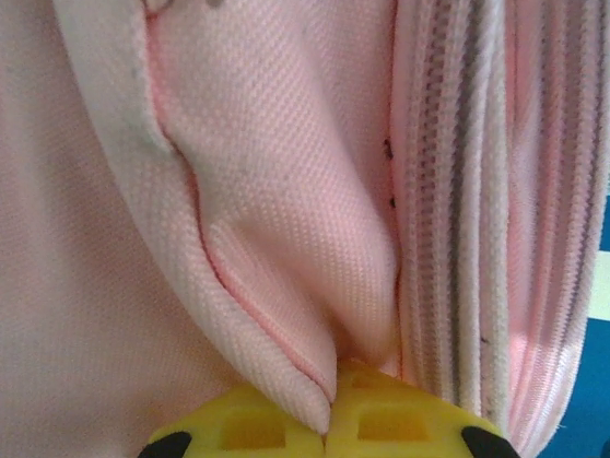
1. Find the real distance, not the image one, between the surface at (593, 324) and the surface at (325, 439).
73.3 cm
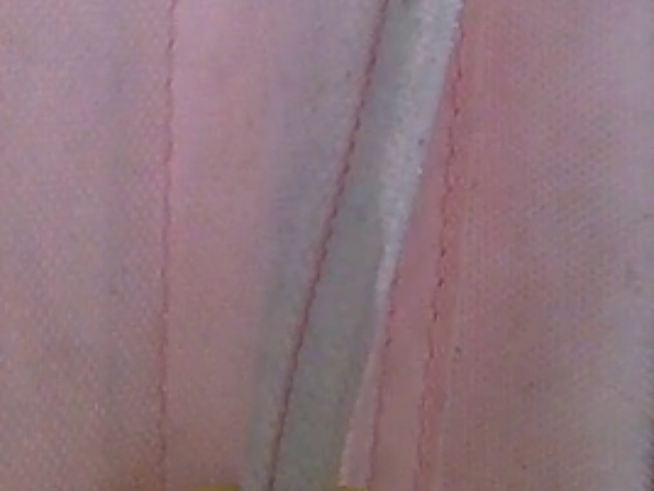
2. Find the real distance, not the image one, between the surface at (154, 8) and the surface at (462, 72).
3.1 cm
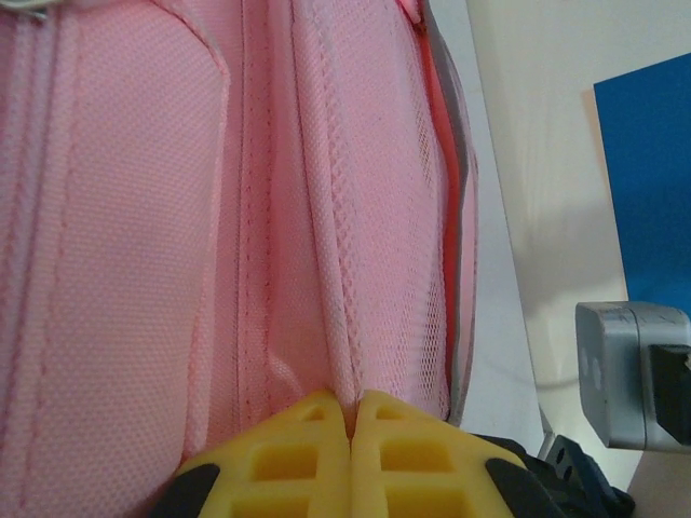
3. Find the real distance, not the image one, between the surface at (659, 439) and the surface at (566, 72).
57.6 cm
